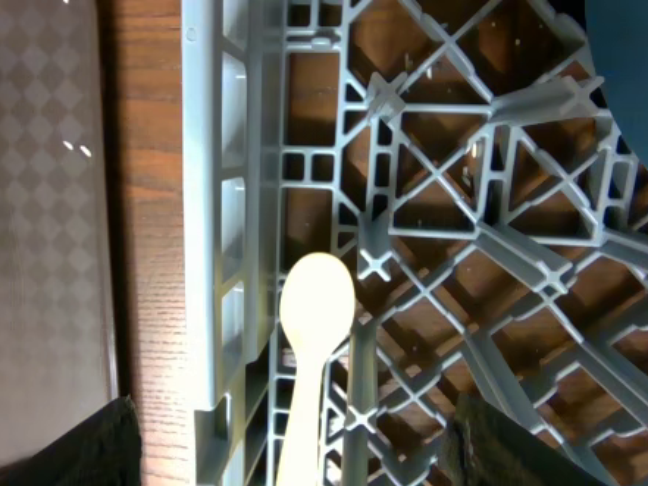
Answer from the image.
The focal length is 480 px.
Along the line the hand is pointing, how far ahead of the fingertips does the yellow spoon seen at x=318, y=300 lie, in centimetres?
11.1 cm
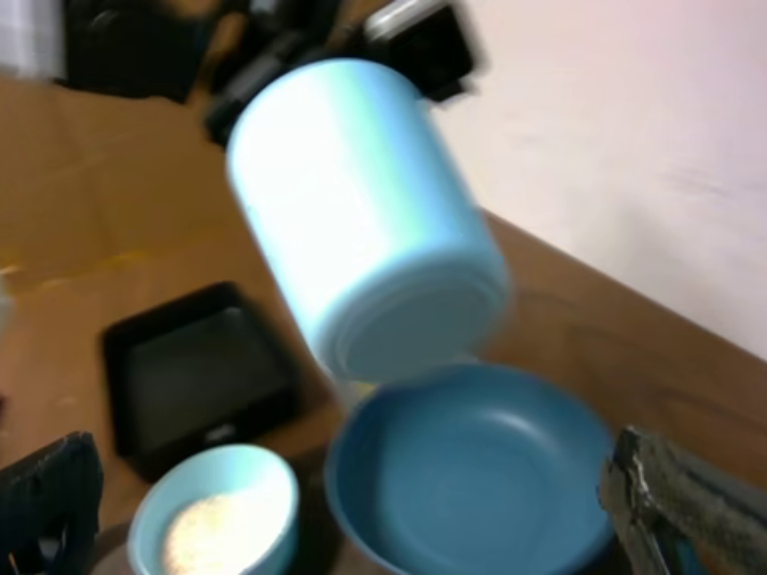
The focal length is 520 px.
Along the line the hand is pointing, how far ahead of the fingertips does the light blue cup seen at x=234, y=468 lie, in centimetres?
24.7 cm
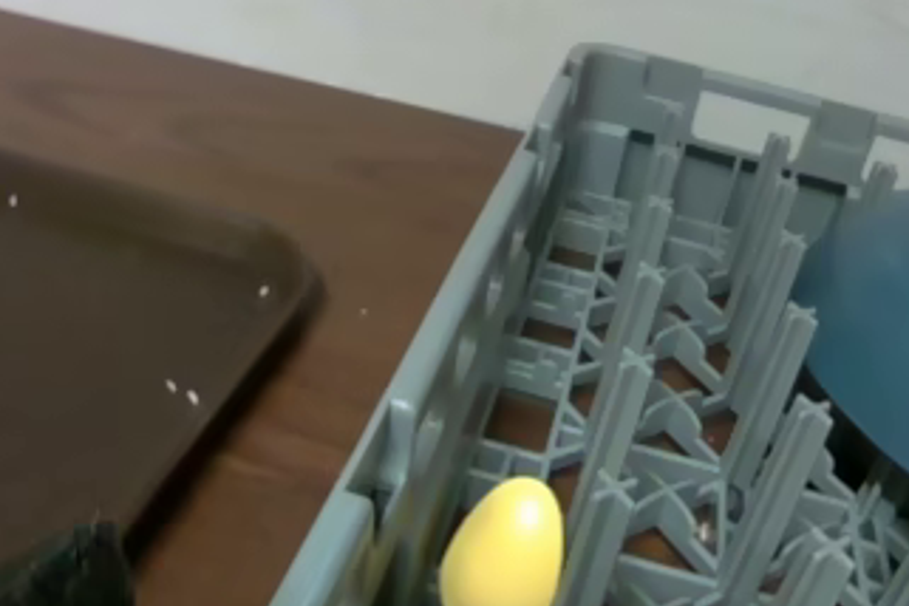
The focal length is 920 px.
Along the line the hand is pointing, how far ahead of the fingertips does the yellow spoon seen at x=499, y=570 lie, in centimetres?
12.4 cm
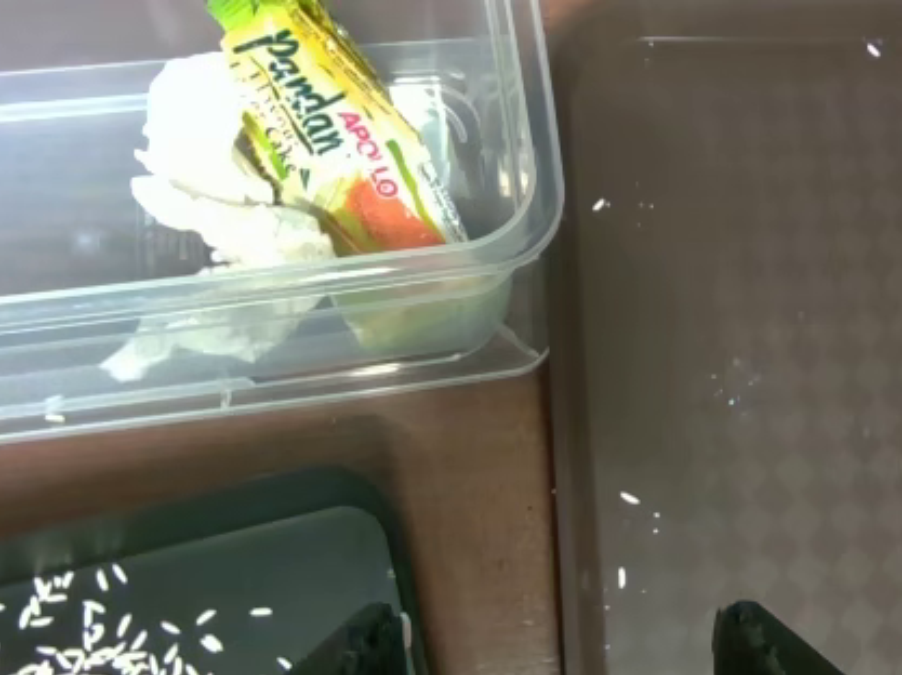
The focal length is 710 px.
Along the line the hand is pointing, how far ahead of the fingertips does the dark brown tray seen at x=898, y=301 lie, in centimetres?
19.1 cm
